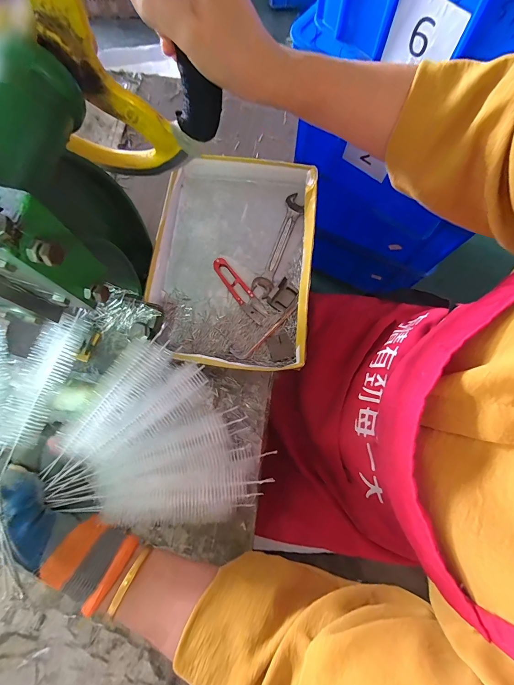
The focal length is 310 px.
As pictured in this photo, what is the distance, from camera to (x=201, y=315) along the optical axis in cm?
44.0

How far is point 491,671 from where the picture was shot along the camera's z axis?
15.9 centimetres

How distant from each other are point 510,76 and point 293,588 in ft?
1.49

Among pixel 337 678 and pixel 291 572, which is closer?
pixel 337 678

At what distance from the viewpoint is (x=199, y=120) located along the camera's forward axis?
0.29 m

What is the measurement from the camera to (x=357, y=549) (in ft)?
1.44

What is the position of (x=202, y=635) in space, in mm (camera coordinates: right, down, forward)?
(-44, 237, 249)

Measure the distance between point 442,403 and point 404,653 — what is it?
6.46 inches

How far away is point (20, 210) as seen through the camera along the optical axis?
6.98 inches

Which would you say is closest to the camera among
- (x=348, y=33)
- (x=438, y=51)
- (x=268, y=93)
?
(x=268, y=93)

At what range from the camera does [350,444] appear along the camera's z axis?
1.279ft

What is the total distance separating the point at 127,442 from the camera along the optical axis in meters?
0.30

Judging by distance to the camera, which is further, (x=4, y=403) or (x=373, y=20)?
(x=373, y=20)

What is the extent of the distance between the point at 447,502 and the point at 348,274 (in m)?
0.98

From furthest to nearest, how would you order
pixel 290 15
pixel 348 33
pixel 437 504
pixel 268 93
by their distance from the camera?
1. pixel 290 15
2. pixel 348 33
3. pixel 268 93
4. pixel 437 504

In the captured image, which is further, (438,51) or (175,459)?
(438,51)

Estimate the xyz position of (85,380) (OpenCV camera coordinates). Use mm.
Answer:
(-189, 41, 338)

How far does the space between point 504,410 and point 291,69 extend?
278mm

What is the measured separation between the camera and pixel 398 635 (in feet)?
0.70

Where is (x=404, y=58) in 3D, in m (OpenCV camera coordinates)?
(0.213, -0.409, 0.442)

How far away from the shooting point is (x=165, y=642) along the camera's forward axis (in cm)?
24.9

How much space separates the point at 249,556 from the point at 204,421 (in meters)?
0.15

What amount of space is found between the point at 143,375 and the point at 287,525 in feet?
1.11
